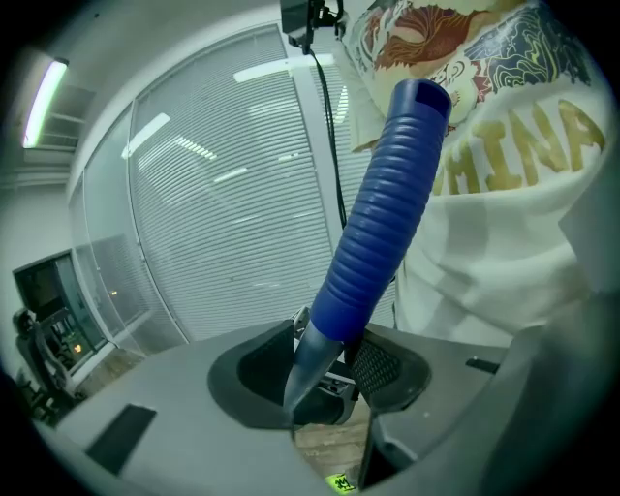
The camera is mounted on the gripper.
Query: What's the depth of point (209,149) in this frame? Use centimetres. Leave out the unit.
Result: 57.3
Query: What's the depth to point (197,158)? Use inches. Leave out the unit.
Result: 22.7
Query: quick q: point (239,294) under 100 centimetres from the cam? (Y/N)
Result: Y.
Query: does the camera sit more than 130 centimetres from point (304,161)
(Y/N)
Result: N.
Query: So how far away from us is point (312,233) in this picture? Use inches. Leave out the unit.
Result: 27.9
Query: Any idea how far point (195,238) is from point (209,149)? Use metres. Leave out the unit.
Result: 0.483
